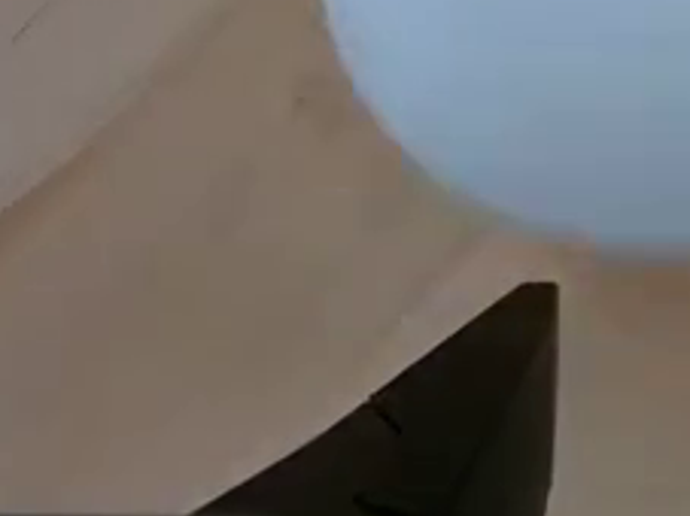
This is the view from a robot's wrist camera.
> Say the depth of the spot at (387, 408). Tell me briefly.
Around 0.078 meters.
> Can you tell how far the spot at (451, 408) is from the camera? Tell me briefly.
0.076 meters from the camera.
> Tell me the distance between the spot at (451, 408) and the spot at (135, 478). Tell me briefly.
Looks like 0.079 meters.
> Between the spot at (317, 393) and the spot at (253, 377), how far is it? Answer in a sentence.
It's about 0.009 meters.
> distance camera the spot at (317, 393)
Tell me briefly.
0.139 meters.
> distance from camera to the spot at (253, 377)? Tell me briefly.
Somewhere near 0.141 meters.
